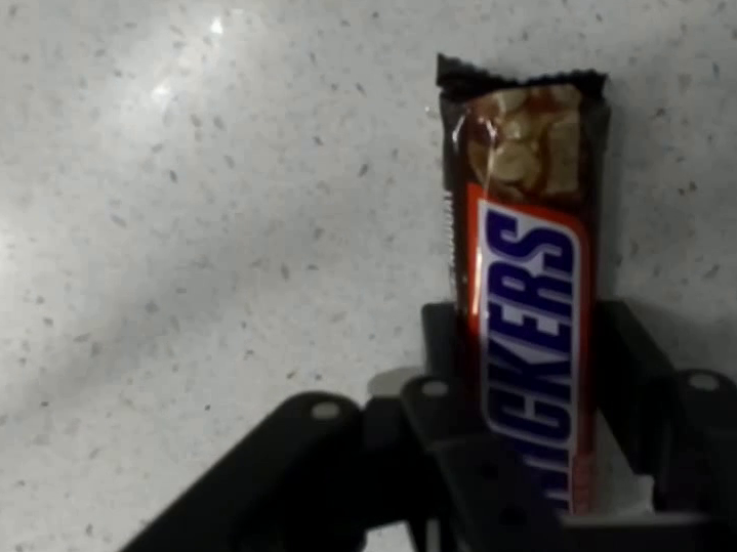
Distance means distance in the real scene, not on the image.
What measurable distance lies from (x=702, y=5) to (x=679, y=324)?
69 millimetres

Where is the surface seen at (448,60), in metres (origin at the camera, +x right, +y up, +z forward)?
(0.017, 0.047, 0.161)

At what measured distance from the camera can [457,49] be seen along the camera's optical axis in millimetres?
161

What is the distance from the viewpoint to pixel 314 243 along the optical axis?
176 millimetres

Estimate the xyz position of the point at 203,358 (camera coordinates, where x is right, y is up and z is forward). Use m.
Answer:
(-0.041, -0.020, 0.186)

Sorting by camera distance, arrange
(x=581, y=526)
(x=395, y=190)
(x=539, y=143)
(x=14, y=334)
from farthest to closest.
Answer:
(x=14, y=334), (x=395, y=190), (x=539, y=143), (x=581, y=526)

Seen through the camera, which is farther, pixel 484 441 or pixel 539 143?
pixel 539 143

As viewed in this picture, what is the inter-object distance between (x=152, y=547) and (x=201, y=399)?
9.8 centimetres

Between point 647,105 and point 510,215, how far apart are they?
44 millimetres

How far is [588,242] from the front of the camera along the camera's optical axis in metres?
0.14

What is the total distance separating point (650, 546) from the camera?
0.295ft

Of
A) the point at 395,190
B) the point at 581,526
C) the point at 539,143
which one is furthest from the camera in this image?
the point at 395,190

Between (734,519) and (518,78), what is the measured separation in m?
0.10

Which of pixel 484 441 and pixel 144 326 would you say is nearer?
pixel 484 441

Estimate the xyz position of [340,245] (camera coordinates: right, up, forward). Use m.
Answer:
(-0.006, 0.007, 0.175)

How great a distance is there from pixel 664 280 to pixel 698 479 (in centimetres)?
7.3

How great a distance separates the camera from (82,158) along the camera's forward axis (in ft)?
0.58

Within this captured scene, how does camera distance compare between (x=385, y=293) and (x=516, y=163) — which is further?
(x=385, y=293)

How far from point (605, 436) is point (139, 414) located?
0.12 meters

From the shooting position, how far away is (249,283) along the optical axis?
0.590ft

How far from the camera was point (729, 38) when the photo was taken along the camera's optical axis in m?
0.15

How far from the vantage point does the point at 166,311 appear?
18.5 centimetres

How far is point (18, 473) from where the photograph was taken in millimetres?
201
